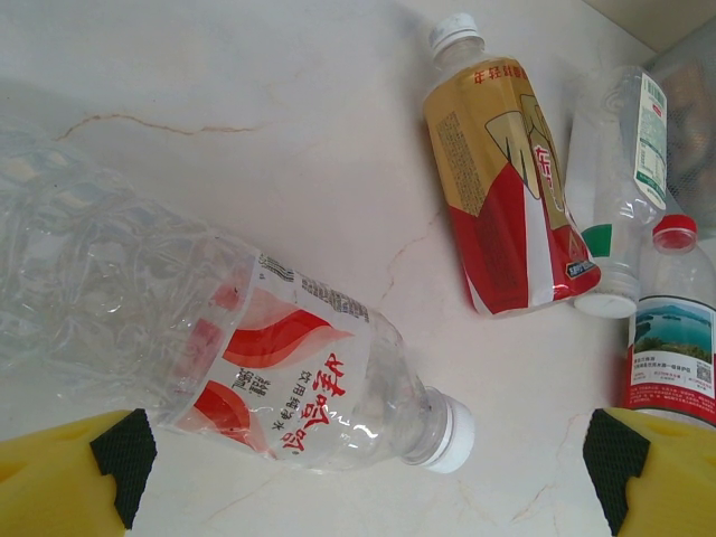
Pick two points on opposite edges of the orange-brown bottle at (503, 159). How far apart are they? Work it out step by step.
True span ≈ 6.5 cm
Endpoints: (442, 181), (552, 142)
Span in pixels = √((552 - 442)² + (181 - 142)²) = 117 px
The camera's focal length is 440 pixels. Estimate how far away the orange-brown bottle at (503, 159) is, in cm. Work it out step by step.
Distance from the camera = focal length · true span / span in pixels = 440 · 6.5 / 117 = 24.4 cm
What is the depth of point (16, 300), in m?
0.10
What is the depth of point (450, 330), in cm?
25.5
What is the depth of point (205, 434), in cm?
13.4
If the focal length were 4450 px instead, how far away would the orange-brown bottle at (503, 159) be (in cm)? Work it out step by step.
Distance from the camera = focal length · true span / span in pixels = 4450 · 6.5 / 117 = 247.2 cm
